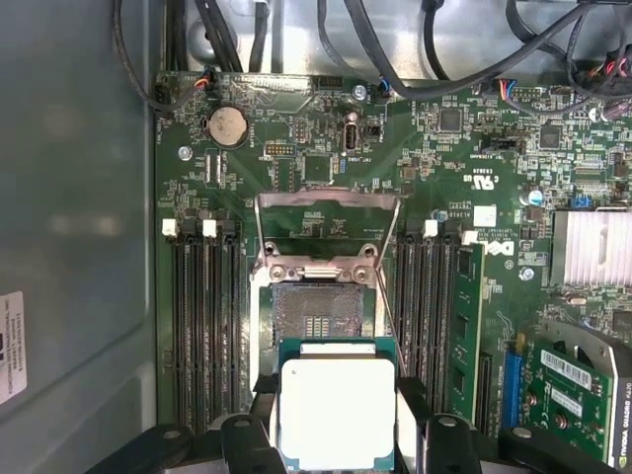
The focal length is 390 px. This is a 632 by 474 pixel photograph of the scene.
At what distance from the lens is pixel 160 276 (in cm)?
21.8

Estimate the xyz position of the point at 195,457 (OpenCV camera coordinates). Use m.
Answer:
(-0.030, 0.054, 0.097)

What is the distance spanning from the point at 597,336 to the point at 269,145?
0.185 metres

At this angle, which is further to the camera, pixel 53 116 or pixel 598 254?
pixel 598 254

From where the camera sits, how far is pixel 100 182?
0.529 ft

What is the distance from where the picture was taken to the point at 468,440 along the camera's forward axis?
96mm

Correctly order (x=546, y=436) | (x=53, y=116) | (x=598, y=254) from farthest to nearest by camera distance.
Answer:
(x=598, y=254) > (x=53, y=116) > (x=546, y=436)

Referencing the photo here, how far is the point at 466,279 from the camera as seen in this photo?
20.7 centimetres

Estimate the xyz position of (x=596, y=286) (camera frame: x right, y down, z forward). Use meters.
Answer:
(0.167, 0.027, 0.230)

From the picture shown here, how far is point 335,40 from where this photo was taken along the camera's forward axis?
0.746 feet

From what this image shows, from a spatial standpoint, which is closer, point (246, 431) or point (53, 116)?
point (246, 431)

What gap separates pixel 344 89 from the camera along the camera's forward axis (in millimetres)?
216

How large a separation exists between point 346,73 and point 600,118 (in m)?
0.150

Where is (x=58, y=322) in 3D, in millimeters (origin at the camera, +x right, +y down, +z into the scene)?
(-90, 28, 135)

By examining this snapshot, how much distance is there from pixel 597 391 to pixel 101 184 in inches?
8.94

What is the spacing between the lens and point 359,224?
22.2cm

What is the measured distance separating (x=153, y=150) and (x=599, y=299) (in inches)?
10.78

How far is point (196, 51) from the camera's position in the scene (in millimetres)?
227

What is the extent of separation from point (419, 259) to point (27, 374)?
0.182 m

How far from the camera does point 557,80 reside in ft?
0.766

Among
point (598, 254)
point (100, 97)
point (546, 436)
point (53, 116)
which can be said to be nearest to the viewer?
point (546, 436)

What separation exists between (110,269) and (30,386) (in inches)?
2.40

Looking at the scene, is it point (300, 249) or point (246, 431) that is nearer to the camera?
point (246, 431)
